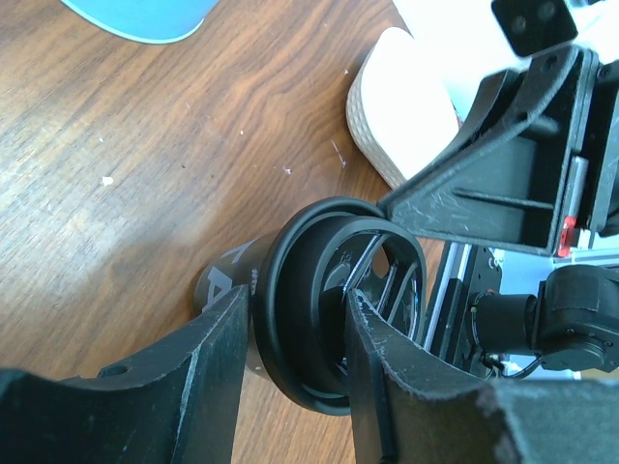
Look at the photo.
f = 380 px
The surface at (x=83, y=296) — depth? Reply in plain English. -> The surface at (x=83, y=296) appears at a camera distance of 15.6 cm.
quick q: the surface at (x=515, y=131) under 8.5 cm from the cam? -> no
Camera distance of the surface at (x=487, y=149)? Reply in plain English. -> From the look of it, the surface at (x=487, y=149) is 15.5 cm from the camera.
Estimate the camera's range to the surface at (x=246, y=43). Reply in plain English. -> The surface at (x=246, y=43) is at a depth of 22.4 cm.
